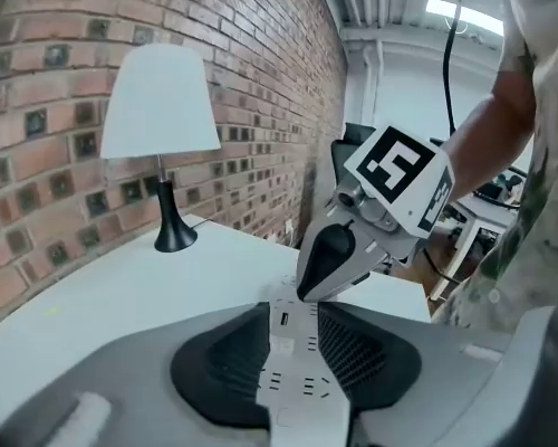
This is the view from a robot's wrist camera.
Point x=250, y=113 appears at a camera distance of 0.564 m.
In the real scene, point x=343, y=81 and point x=356, y=191 are separated by 2.690 m, point to point.
In the real scene, point x=178, y=98 and point x=375, y=119 are separated by 2.630 m, point to point.
